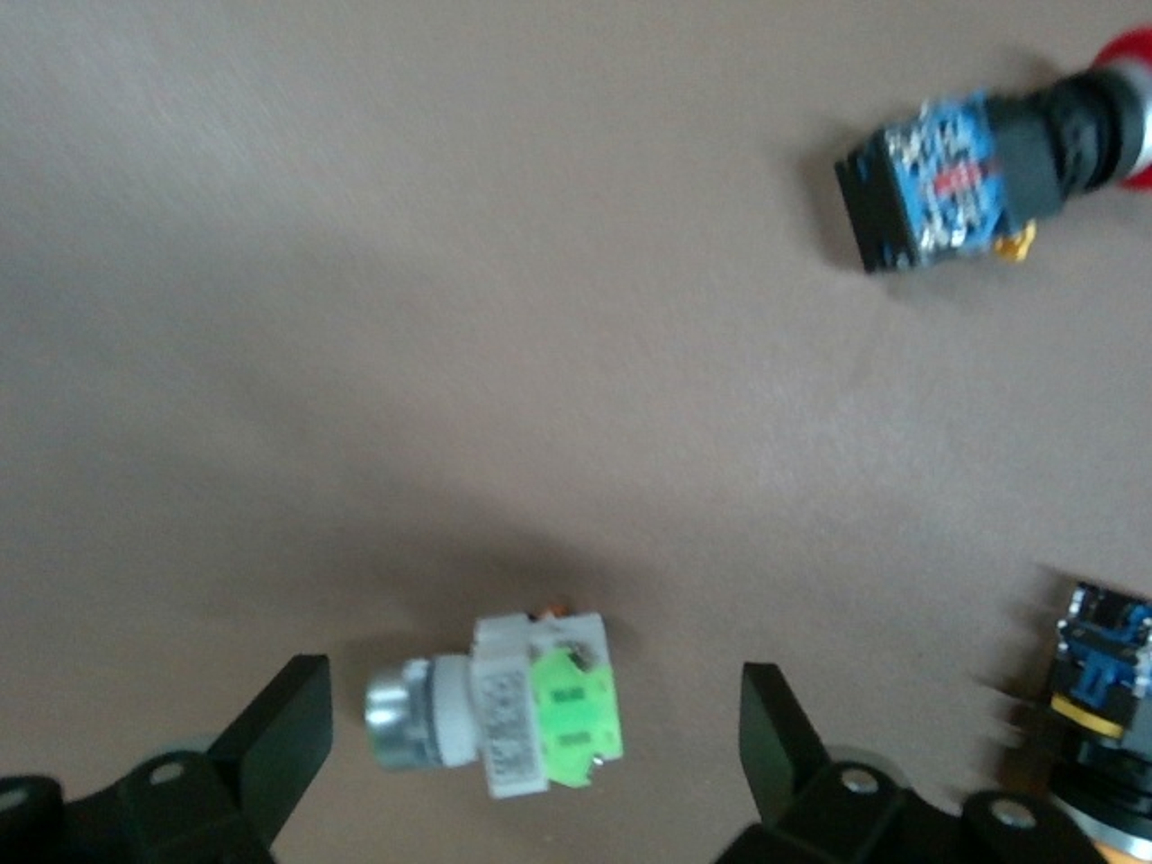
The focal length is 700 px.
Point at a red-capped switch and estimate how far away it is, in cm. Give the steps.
Position in the image: (980, 153)
Edge pixels: (987, 93), (1034, 227)
Apparent size = √((1034 − 987)² + (227 − 93)²) = 142 px
True size ≈ 3.3 cm
Depth = focal length × true size / apparent size = 700 × 3.3 / 142 = 16.3 cm
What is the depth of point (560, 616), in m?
0.191
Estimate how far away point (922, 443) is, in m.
0.197
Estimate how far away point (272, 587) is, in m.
0.190
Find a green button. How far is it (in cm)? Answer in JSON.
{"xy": [521, 720], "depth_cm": 16.5}
